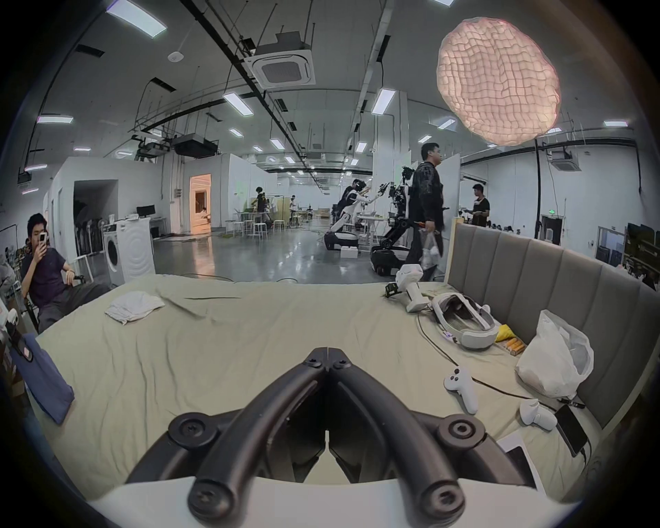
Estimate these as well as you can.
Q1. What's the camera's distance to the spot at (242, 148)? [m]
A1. It's 6.16 m away.

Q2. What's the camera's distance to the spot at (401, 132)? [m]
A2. It's 4.86 m away.

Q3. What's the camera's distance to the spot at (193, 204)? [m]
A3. It's 5.95 m away.

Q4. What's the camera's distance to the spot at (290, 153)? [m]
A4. It's 6.52 m away.

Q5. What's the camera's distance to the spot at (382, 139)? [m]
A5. It's 5.03 m away.

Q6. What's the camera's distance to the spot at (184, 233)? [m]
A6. It's 5.69 m away.

